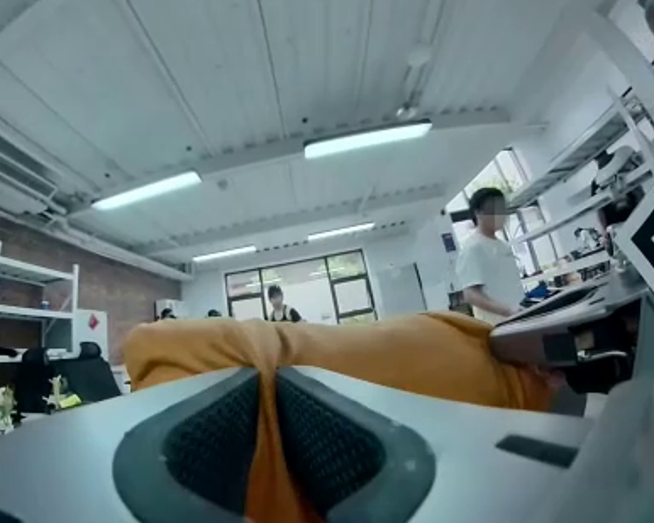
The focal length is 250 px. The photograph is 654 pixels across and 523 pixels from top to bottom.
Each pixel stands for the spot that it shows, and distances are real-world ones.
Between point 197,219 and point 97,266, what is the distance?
67.94 inches

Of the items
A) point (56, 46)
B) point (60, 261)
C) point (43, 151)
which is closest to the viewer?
point (56, 46)

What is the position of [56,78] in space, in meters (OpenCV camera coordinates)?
(-1.724, -1.233, 0.843)

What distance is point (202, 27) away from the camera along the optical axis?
3.488 ft

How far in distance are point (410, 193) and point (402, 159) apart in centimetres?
121.6

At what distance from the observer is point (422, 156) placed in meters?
3.363

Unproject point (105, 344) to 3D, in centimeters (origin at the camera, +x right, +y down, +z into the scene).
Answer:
(-247.8, 104.6, 221.7)

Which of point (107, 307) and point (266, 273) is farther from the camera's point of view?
point (266, 273)

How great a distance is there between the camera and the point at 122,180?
2109 mm

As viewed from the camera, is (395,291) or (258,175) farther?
(395,291)

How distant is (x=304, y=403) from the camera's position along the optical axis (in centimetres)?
9.5

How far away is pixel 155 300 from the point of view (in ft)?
13.653

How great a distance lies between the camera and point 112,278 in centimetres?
312.6

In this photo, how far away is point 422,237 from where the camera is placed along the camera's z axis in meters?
5.703

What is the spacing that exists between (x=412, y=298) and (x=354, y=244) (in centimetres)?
164.8

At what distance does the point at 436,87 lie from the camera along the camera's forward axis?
2.118m

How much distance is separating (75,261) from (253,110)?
3.076m
